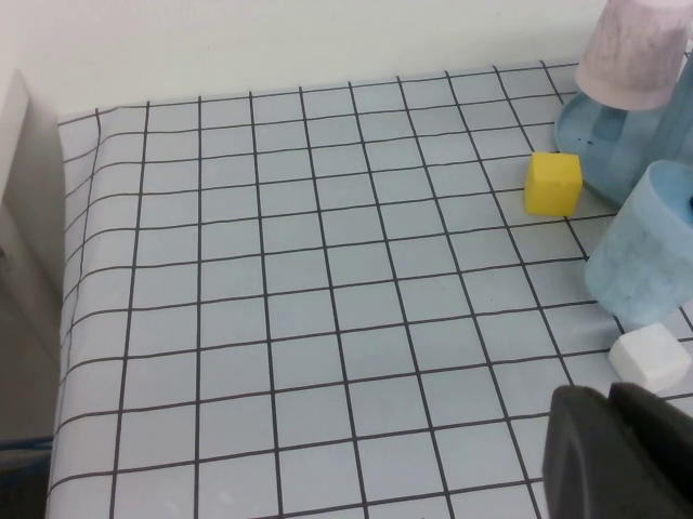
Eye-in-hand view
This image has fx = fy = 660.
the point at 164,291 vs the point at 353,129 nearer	the point at 164,291
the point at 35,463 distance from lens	123.1 cm
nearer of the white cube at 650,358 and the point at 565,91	the white cube at 650,358
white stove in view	no
